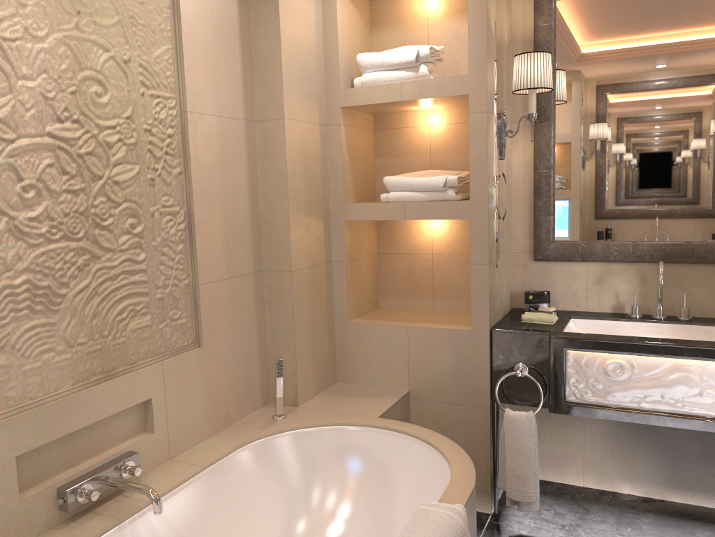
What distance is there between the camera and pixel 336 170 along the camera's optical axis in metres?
2.91

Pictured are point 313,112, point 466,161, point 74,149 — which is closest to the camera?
point 74,149

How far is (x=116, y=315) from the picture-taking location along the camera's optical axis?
2009 mm

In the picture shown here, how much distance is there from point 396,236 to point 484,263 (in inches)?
26.7

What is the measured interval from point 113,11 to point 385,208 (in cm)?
136

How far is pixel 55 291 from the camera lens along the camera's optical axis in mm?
1802

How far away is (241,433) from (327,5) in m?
1.91

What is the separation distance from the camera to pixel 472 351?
8.98 ft

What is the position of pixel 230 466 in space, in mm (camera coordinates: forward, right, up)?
(2261, -465, -720)

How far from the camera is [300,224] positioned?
2709 mm

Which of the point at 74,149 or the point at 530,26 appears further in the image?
the point at 530,26

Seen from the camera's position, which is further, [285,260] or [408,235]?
[408,235]

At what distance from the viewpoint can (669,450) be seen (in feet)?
9.28

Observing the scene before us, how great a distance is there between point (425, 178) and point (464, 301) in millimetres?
695

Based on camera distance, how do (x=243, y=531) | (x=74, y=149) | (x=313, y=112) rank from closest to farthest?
1. (x=74, y=149)
2. (x=243, y=531)
3. (x=313, y=112)

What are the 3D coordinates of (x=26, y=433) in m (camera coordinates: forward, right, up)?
(1.70, -0.91, -0.45)

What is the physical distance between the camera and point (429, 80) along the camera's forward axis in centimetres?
267

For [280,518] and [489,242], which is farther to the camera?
[489,242]

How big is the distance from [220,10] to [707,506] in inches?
118

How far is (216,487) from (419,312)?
1.39 metres

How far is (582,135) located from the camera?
9.43 feet

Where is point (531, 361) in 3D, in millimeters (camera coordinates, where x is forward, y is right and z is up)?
(2631, 740, -396)

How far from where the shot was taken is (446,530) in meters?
1.64
